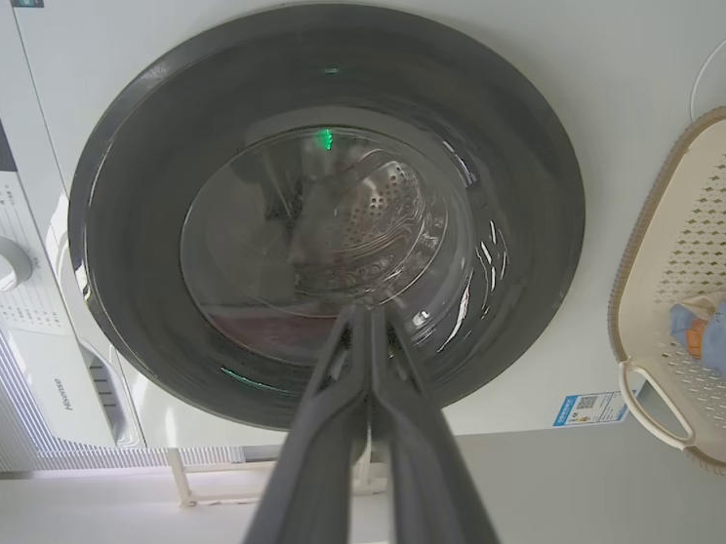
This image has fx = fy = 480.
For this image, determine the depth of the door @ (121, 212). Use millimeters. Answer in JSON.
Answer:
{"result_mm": 406}
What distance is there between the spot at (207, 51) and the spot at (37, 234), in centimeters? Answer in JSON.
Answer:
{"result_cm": 27.2}
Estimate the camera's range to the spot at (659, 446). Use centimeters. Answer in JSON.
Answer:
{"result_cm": 67.7}
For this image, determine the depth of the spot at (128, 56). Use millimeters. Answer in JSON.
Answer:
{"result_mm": 380}
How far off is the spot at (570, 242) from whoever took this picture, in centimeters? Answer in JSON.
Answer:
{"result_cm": 46.5}
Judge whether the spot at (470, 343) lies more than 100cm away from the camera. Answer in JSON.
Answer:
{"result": false}
